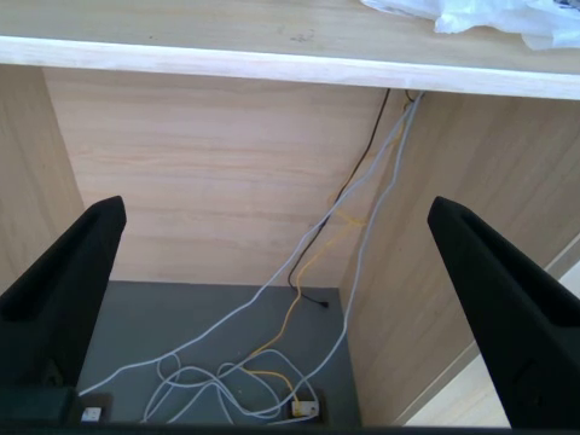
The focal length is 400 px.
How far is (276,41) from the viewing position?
0.282 m

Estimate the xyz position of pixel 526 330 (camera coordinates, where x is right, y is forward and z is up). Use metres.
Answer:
(0.050, 0.092, -0.024)

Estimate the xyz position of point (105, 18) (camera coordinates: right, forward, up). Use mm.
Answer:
(-132, 286, 142)

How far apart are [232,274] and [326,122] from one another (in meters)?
0.567

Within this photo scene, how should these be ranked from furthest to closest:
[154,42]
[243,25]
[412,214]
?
1. [412,214]
2. [243,25]
3. [154,42]

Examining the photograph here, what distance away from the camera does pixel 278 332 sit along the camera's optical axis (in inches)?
46.10

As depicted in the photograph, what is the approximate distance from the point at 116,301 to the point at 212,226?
1.263 ft

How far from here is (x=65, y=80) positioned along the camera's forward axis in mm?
770

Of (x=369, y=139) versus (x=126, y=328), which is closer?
(x=369, y=139)

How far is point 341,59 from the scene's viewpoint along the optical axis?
0.859ft

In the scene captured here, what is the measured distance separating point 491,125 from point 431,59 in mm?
404

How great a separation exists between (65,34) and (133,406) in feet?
3.210

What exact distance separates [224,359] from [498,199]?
2.620ft

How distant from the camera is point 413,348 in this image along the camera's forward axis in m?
0.813

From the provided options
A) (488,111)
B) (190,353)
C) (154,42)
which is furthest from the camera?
(190,353)

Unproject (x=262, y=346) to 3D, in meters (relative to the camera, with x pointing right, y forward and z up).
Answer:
(-0.077, 1.139, -0.362)

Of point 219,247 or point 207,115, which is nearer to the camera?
point 207,115

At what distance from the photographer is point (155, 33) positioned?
272 millimetres

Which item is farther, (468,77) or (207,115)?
(207,115)

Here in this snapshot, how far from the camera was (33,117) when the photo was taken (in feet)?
2.387

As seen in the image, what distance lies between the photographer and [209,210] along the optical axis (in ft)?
3.407

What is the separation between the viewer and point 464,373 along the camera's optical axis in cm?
67.1

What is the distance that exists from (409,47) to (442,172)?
48.6 cm
